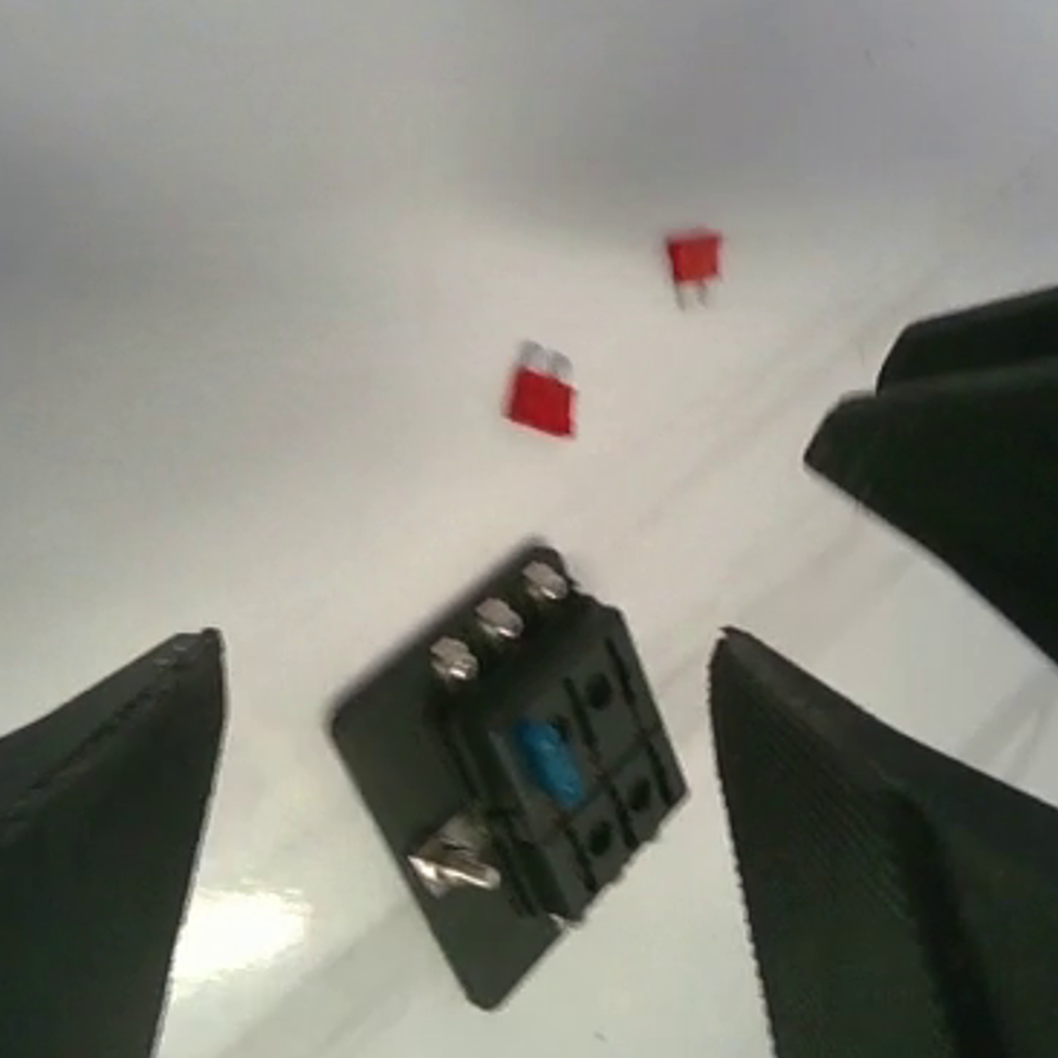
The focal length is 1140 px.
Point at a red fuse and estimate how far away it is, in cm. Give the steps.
Pixel: (539, 403)
Endpoints: (540, 348), (540, 432)
Span in pixels = 432 − 348 = 84 px
Real span ≈ 2.0 cm
Depth = focal length × real span / span in pixels = 1140 × 2.0 / 84 = 27.1 cm
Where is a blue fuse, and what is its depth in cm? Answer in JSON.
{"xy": [553, 764], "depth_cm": 23.7}
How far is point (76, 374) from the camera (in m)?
0.196
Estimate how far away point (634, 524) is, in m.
0.289
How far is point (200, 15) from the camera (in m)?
0.208
